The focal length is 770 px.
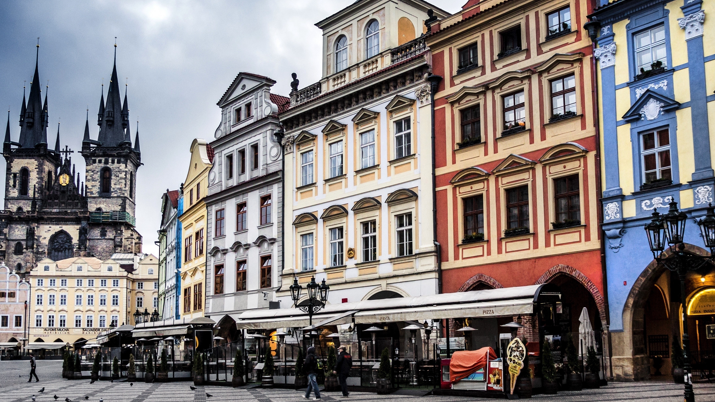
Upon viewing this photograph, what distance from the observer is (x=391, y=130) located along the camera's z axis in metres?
35.0

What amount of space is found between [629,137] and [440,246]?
928 centimetres

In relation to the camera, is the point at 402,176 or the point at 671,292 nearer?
the point at 671,292

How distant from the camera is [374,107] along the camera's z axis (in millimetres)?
35909

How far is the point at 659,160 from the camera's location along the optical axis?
995 inches

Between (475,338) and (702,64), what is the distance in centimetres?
1333

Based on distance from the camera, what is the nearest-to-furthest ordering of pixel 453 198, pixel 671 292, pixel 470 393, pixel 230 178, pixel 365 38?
pixel 470 393 → pixel 671 292 → pixel 453 198 → pixel 365 38 → pixel 230 178

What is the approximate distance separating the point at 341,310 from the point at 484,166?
26.4ft

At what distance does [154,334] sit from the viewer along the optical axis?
39681mm

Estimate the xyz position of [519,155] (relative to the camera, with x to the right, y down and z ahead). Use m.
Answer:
(6.19, -1.74, 29.33)

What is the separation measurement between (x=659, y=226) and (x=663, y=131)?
8816mm

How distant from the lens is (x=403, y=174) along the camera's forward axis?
112ft

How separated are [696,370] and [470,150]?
1170cm

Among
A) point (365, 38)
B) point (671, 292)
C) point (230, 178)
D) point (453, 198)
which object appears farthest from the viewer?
point (230, 178)

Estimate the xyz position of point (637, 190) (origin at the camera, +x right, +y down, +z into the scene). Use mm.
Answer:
(9300, -360, 25540)

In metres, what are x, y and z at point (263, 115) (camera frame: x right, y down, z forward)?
(-5.34, -4.82, 43.78)

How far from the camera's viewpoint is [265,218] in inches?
1688

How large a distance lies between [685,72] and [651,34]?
2.09m

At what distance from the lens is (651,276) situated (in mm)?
24753

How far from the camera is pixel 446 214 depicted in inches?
1259

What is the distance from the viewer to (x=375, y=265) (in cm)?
3476

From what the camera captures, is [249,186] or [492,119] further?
[249,186]

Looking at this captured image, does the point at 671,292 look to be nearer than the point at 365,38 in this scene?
Yes
